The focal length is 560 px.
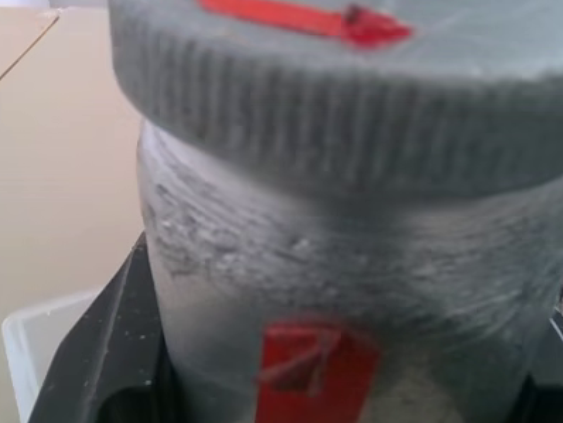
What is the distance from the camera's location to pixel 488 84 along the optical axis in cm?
4.6

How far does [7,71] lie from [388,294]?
1.746 feet

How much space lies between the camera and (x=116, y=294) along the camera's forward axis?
0.071 m

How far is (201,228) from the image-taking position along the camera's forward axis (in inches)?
2.20

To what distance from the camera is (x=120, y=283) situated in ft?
0.240

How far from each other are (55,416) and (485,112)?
5.1 centimetres

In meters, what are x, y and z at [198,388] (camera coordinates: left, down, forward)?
(0.009, 0.019, 0.061)

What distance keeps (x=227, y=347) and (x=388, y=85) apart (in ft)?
0.099

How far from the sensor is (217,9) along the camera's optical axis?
53mm

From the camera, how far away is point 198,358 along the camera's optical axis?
0.059m

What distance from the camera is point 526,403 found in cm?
6.4

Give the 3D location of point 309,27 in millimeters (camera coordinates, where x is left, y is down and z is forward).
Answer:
(-3, -17, 51)

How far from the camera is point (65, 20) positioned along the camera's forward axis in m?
0.628

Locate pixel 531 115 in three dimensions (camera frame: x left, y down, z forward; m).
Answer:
(-0.021, -0.008, 0.048)

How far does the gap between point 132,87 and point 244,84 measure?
0.046ft

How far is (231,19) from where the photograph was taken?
0.052 m

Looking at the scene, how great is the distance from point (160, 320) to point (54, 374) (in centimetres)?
1.3

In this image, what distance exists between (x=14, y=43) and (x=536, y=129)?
615 millimetres
